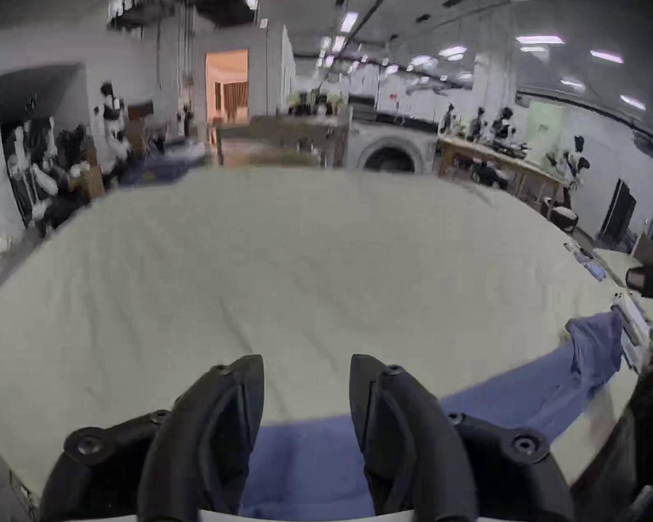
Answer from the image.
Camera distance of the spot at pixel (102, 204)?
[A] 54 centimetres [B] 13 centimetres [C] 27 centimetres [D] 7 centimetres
A

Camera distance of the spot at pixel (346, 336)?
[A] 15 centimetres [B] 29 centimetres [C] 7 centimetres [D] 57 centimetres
B

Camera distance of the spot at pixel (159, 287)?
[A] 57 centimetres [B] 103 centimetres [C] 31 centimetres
C

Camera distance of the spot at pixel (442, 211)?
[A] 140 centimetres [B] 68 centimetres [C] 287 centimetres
B

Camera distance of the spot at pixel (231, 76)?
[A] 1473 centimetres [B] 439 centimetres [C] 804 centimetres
B

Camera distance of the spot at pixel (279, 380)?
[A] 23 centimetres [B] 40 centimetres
A

